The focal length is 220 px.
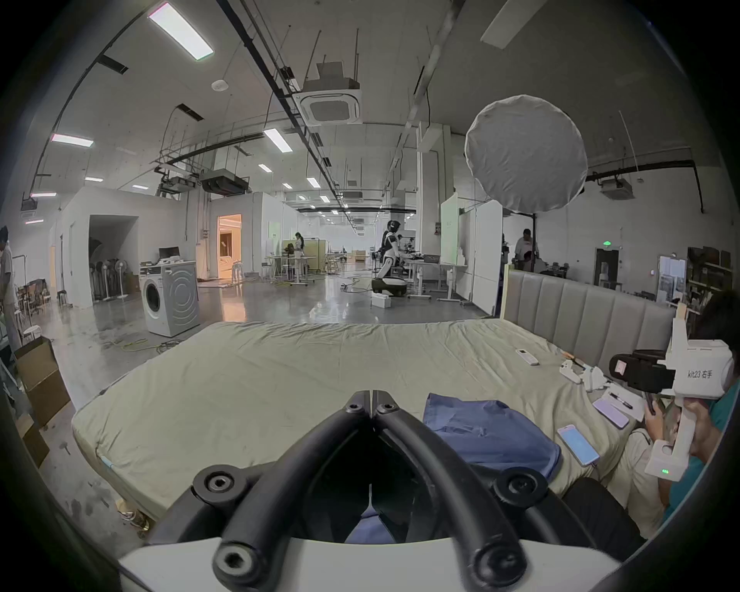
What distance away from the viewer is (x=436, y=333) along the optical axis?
1134 millimetres

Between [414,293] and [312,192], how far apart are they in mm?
5594

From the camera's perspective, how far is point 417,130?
546.9 cm

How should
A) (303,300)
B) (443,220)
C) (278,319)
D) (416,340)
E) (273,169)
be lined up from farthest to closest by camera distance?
(273,169) > (443,220) > (303,300) > (278,319) > (416,340)

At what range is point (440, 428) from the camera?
474 mm

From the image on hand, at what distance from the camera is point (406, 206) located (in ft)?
24.207

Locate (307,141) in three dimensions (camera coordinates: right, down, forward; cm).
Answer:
(-151.8, -376.4, 432.0)

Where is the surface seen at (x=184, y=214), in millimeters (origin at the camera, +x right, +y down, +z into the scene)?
(-6262, -2772, 5317)

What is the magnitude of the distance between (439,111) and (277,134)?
172.41 inches

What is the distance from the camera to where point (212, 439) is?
1.202ft

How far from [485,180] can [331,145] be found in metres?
7.383

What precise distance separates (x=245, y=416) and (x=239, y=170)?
838.8cm

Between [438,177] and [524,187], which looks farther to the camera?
[438,177]

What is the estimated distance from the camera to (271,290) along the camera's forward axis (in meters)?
4.949

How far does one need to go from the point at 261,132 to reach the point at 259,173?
10.815 ft

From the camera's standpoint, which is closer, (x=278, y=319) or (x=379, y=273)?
(x=278, y=319)

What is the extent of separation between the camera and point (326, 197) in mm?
7378

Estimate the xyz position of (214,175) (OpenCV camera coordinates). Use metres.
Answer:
(-4.633, -3.631, 4.798)

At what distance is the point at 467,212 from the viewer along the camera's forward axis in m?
3.860

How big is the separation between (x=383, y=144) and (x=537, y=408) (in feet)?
26.896

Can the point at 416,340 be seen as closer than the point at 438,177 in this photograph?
Yes

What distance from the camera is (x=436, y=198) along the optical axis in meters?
5.799

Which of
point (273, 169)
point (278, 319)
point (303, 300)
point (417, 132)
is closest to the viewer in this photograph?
point (278, 319)
